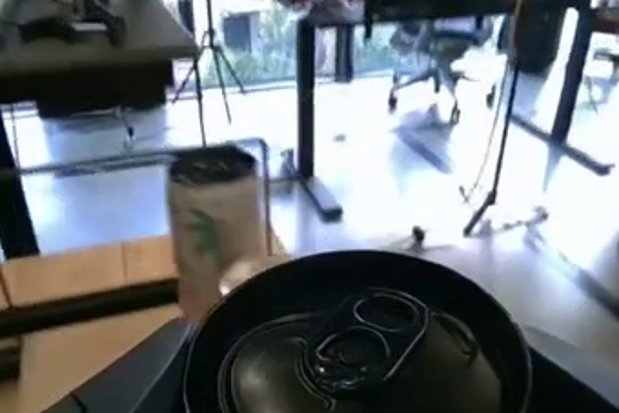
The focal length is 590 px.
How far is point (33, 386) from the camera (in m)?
0.409
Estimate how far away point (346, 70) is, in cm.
362.4
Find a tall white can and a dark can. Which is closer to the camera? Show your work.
Tall white can: pixel (219, 233), depth ≈ 33.6 cm
Dark can: pixel (357, 366), depth ≈ 9.0 cm
Depths: 9.0 < 33.6
Closer to the camera: dark can
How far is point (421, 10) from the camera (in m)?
2.006
